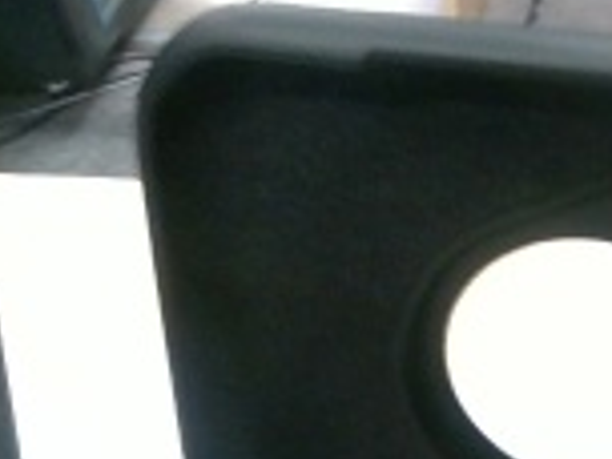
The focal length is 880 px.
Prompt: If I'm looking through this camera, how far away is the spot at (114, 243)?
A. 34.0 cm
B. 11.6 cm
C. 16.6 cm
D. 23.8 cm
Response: A

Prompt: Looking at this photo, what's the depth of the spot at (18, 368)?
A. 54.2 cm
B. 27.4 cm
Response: B

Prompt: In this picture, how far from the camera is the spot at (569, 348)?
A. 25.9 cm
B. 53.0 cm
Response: A

